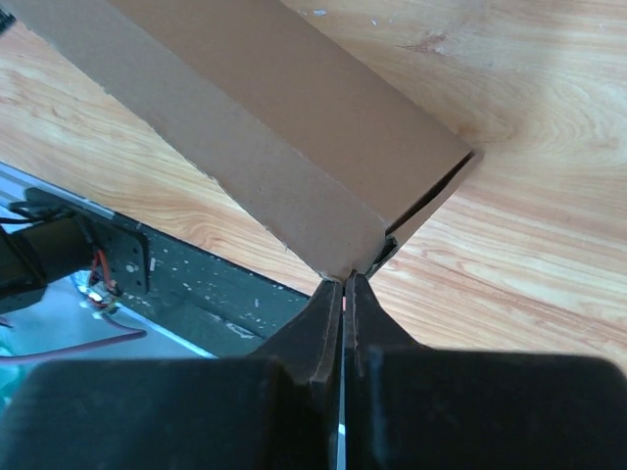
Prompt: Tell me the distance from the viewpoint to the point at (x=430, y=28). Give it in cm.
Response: 23 centimeters or so.

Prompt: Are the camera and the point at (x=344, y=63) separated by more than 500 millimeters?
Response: No.

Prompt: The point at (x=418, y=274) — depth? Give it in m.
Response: I'd say 0.29 meters.

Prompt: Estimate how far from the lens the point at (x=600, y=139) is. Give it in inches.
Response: About 8 inches.

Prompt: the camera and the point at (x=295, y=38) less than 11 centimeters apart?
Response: No.

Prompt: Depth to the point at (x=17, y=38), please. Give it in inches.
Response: 17 inches.

